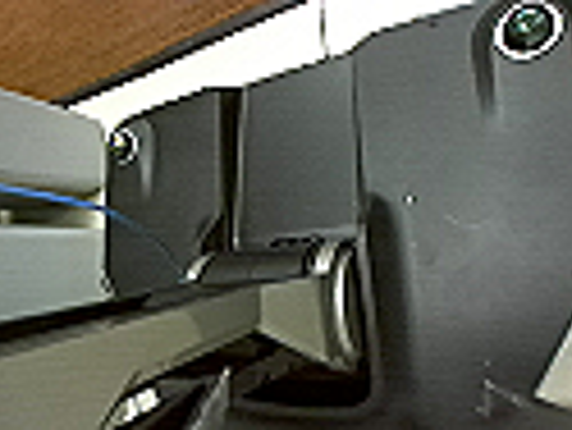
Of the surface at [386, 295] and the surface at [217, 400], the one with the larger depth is the surface at [386, 295].
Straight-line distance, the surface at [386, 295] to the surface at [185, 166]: 330 mm.
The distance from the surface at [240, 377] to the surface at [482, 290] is 234 mm.
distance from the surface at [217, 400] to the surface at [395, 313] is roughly 303 mm
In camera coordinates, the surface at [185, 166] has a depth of 580 mm.
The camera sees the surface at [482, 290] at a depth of 375 mm.
